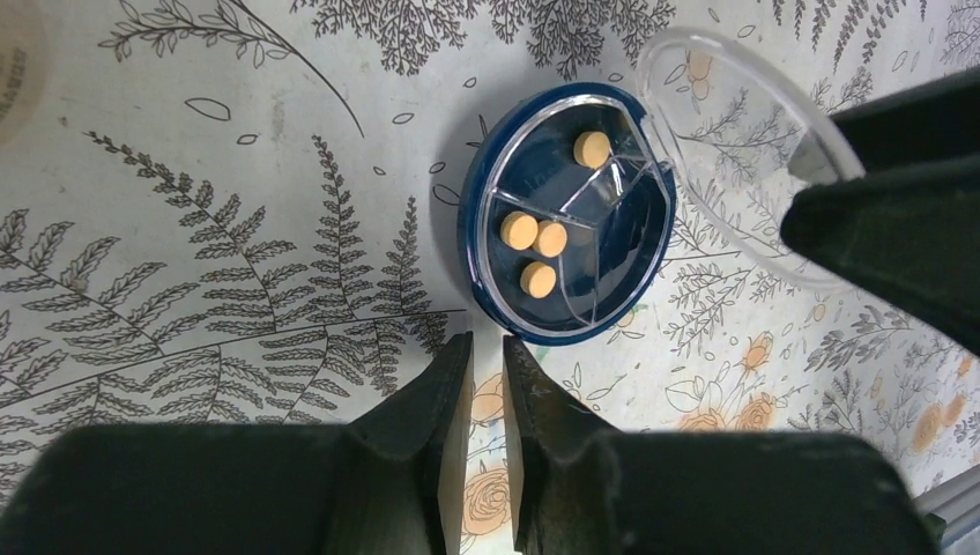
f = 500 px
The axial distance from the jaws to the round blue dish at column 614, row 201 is 3.4 cm.
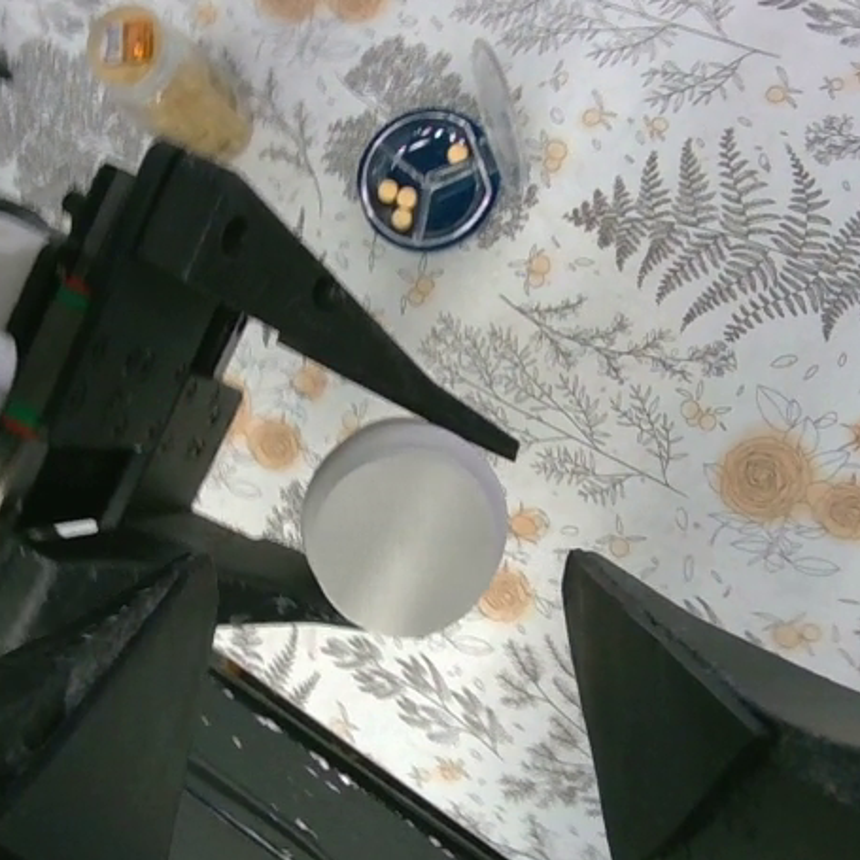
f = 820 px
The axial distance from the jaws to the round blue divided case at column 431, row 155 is 31.2 cm.
